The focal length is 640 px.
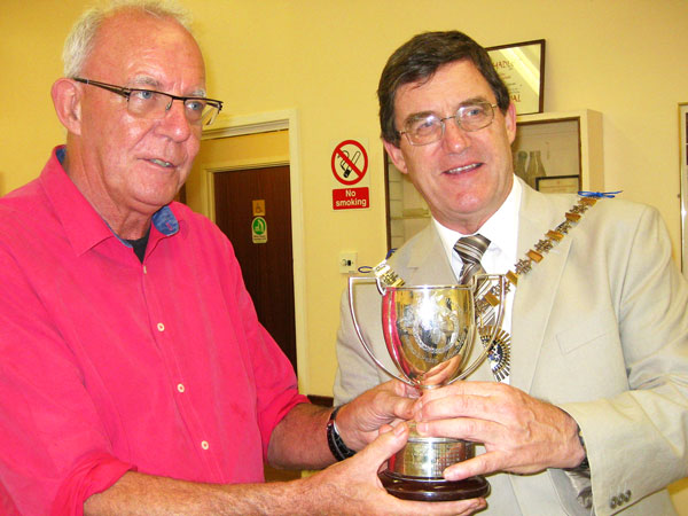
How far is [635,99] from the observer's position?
3.17 meters

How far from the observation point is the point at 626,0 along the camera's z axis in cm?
317

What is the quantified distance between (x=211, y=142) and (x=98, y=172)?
499cm

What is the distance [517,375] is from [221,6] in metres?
3.94

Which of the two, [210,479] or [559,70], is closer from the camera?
[210,479]

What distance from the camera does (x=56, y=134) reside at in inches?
208

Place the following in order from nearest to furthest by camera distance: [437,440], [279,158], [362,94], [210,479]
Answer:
1. [437,440]
2. [210,479]
3. [362,94]
4. [279,158]

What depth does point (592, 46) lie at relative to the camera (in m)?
3.24

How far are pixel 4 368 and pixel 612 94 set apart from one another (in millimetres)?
3016

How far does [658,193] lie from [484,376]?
7.22 ft

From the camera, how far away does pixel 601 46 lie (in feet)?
10.6

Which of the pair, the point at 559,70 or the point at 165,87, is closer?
the point at 165,87

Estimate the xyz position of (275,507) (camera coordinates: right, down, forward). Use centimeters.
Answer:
(-12, 45, 116)

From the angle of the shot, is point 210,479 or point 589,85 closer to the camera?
point 210,479

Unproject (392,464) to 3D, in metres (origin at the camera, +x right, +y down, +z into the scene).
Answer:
(0.09, 0.38, 1.19)

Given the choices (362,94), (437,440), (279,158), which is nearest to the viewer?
(437,440)

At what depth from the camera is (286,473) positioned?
14.6 ft

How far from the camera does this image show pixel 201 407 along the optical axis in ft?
4.73

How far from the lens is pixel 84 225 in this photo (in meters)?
1.36

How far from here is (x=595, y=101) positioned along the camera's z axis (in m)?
3.25

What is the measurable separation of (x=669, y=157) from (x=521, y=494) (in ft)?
7.80

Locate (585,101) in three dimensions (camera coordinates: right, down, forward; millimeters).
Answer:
(1230, -798, 3270)

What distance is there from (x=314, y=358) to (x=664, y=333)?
10.1 ft
